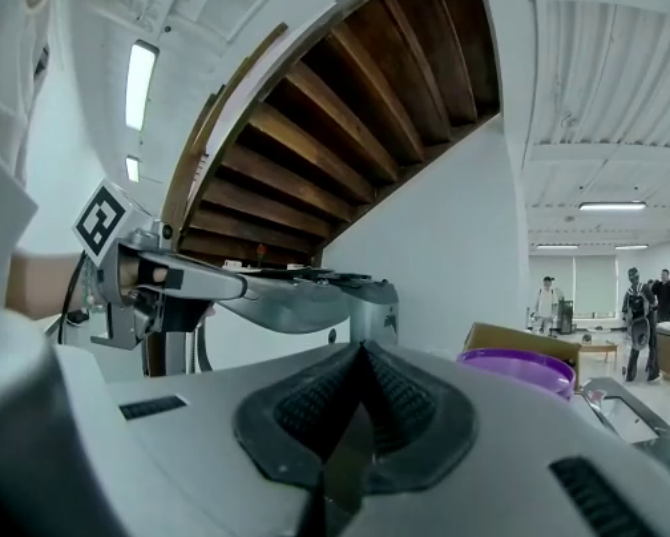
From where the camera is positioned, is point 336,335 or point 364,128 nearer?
point 336,335

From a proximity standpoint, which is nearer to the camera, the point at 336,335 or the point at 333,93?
the point at 336,335

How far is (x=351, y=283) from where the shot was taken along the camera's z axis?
117.2cm

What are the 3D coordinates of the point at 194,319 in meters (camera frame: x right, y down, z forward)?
(-0.164, 0.062, 0.216)

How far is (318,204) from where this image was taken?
1.49 meters

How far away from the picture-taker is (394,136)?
114.5 centimetres

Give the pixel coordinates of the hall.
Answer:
(640, 307)

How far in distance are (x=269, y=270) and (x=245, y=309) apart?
181mm

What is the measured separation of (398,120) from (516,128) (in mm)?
1029

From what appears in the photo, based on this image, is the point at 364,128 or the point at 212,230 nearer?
the point at 364,128

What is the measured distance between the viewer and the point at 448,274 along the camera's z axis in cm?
130.0

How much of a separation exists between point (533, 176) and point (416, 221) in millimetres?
2028

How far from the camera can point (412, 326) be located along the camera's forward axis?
1.46m

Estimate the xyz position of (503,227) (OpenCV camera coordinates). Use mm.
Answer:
(1166, -259, 1076)

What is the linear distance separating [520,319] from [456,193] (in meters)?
1.04

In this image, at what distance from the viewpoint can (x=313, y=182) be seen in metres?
1.41

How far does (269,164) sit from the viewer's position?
114.2 centimetres

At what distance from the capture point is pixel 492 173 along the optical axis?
1.10 meters
